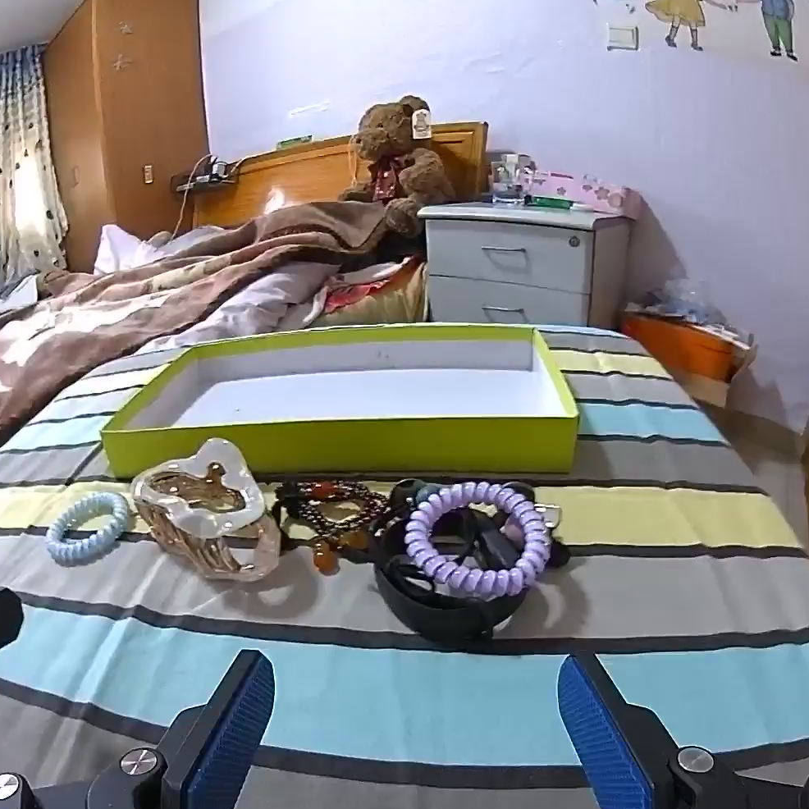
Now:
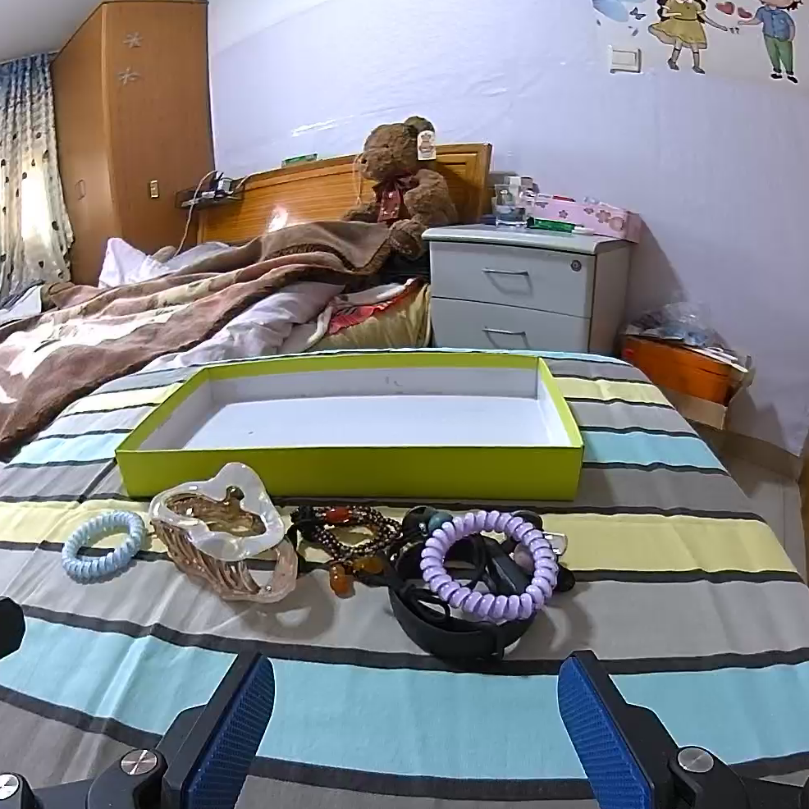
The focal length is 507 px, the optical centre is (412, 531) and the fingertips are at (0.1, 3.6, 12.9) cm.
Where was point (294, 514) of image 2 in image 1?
[278, 490]
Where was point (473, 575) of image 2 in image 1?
[462, 550]
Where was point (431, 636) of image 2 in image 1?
[417, 613]
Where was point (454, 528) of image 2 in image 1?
[442, 501]
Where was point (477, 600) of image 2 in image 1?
[464, 575]
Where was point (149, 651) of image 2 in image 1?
[130, 633]
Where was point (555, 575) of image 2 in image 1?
[548, 548]
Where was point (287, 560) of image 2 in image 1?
[269, 537]
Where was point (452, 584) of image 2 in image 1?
[438, 559]
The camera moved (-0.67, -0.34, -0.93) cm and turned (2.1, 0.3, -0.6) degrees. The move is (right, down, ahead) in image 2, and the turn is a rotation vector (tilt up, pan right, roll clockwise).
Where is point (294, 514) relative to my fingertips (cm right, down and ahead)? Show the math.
Same point in image 1: (278, 490)
Lens distortion: small
Corrected for the turn = (278, 490) rotated by (-2.1, -0.3, 0.6) degrees = (276, 507)
Disparity in x = 276 - 294 = -18 px
Pixels from centre = 276 - 412 = -136 px
Depth = (focal length · move right - pixels from centre · move ahead) / disparity = (507 · (-0.67) - (-136) · (-0.93)) / (-18) = (-339.69 - 126.48) / (-18) = -466.17 / (-18) = 25.9 cm
Right of the camera ≈ -6.2 cm
Down from the camera ≈ -0.9 cm
Offset = (right, down, depth) - fingertips = (-6.2, -0.9, 25.9) - (0.1, 3.6, 12.9) = (-6.3, -4.5, 13.0) cm
Between the fingers? no
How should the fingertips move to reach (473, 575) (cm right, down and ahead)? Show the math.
Same point in image 1: (462, 550)
Lens distortion: small
Corrected for the turn = (462, 550) rotated by (-2.1, -0.3, 0.6) degrees = (459, 569)
Disparity in x = 459 - 473 = -14 px
Pixels from centre = 459 - 412 = 47 px
Depth = (focal length · move right - pixels from centre · move ahead) / disparity = (507 · (-0.67) - 47 · (-0.93)) / (-14) = (-339.69 - (-43.71)) / (-14) = -295.98 / (-14) = 21.1 cm
Right of the camera = (x - centre x) · depth / focal length = (473 - 412) · 21.1 / 507 = 2.5 cm
Down from the camera = (y - centre y) · depth / focal length = (575 - 531) · 21.1 / 507 = 1.8 cm
Offset = (right, down, depth) - fingertips = (2.5, 1.8, 21.1) - (0.1, 3.6, 12.9) = (2.4, -1.8, 8.2) cm
Between the fingers? no
